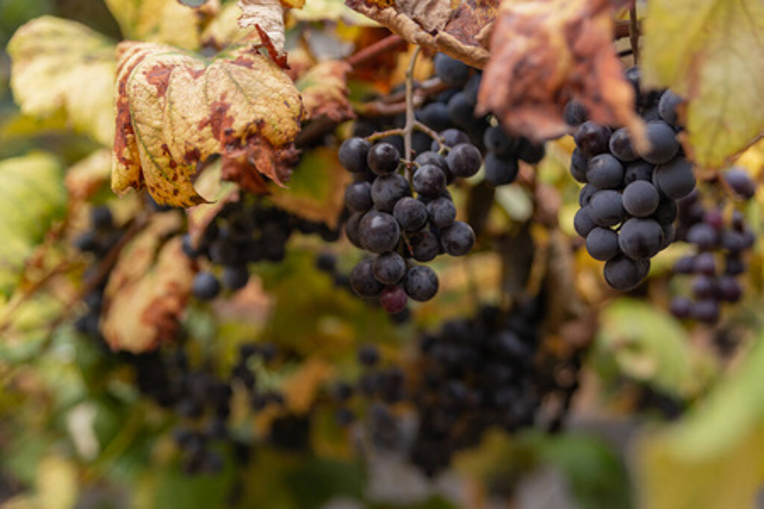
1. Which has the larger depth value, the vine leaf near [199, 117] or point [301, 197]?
point [301, 197]
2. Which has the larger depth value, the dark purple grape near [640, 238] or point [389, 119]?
point [389, 119]
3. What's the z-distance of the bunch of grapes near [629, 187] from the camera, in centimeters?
36.2
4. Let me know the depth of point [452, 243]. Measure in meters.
0.391
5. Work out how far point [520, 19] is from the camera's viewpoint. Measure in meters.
0.322
